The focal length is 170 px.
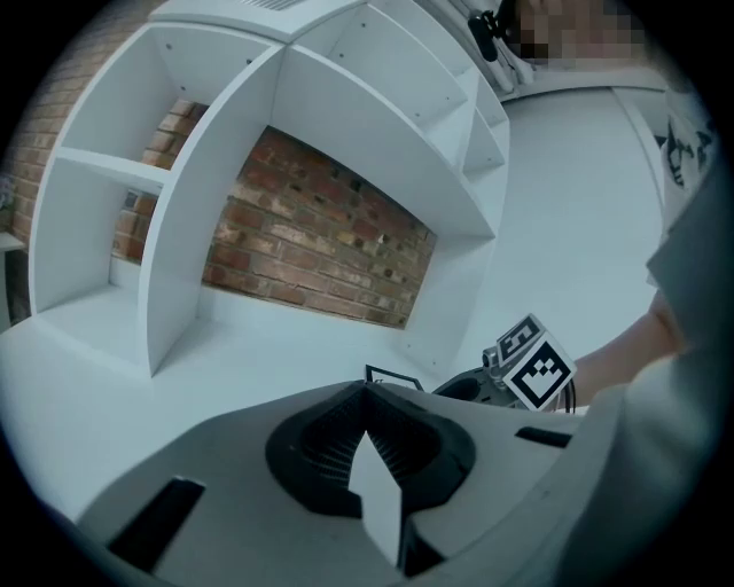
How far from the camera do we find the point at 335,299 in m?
0.604

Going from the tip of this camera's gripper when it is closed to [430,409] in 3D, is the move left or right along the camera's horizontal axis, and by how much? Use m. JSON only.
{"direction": "right", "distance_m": 0.020}

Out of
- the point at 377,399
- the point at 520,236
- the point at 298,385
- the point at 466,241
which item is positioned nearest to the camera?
the point at 377,399

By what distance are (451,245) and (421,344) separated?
40.3 centimetres

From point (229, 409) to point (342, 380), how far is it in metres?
0.224

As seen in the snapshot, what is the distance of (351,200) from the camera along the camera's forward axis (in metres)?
0.539

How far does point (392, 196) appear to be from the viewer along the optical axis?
521 mm

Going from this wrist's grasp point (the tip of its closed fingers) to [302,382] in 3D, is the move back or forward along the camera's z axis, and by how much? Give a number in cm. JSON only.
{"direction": "forward", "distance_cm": 18.2}

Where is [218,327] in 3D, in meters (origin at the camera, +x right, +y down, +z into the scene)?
(-0.343, 0.079, 0.326)

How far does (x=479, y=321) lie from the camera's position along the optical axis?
487mm

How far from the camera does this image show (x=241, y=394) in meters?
0.201

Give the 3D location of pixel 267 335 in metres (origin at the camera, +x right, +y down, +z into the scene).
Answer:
(-0.253, 0.108, 0.402)

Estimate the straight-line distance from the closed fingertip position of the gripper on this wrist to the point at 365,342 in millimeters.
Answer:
499

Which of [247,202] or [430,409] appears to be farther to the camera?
[247,202]

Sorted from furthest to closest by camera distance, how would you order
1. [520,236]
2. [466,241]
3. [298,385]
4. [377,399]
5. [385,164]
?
[466,241] → [520,236] → [385,164] → [298,385] → [377,399]

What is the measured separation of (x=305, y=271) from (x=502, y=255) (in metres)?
0.634

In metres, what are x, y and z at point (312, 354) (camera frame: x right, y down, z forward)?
(-0.134, 0.153, 0.406)

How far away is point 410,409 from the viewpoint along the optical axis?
6.7cm

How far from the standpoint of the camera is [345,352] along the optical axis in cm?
48.8

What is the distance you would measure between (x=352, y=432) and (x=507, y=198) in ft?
2.504

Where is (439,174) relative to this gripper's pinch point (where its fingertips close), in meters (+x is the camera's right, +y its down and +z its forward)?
(0.161, -0.328, 0.228)

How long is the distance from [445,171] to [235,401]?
0.570m

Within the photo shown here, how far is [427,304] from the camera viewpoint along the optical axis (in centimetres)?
66.2

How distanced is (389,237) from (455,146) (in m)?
0.388

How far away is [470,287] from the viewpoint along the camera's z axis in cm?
53.5

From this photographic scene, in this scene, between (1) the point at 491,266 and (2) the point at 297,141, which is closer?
(2) the point at 297,141

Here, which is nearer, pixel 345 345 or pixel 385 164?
pixel 385 164
